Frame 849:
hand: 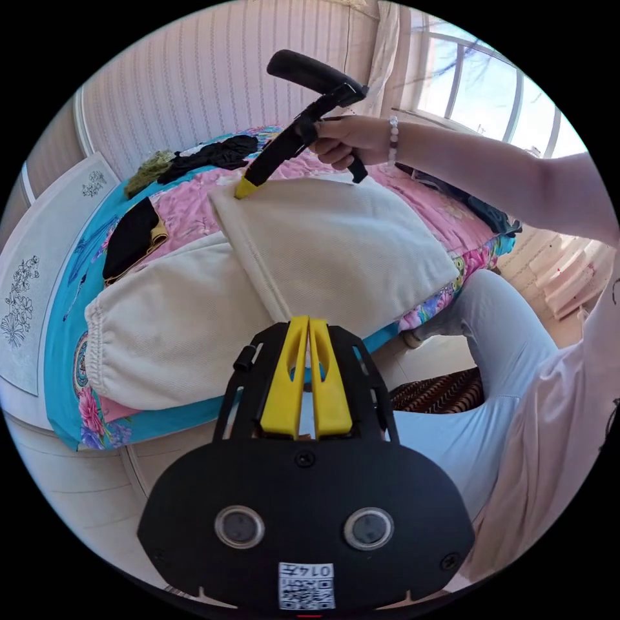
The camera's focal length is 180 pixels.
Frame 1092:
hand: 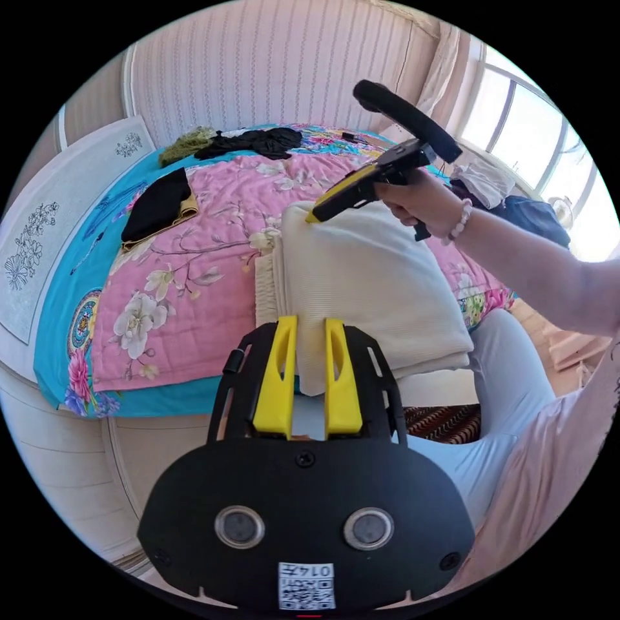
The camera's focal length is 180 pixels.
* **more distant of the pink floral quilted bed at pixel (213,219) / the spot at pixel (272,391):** The pink floral quilted bed at pixel (213,219)
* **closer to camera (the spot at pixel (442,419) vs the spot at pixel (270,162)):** The spot at pixel (442,419)
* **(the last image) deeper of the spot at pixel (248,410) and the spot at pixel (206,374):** The spot at pixel (206,374)
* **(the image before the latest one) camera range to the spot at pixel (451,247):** 39.9 cm
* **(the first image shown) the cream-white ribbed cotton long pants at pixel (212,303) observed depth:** 24.3 cm
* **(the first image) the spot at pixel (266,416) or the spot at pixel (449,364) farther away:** The spot at pixel (449,364)
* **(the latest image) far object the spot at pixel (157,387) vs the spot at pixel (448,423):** The spot at pixel (448,423)
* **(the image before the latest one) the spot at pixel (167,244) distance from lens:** 36.8 cm
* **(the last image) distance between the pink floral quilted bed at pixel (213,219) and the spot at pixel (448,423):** 75.4 cm
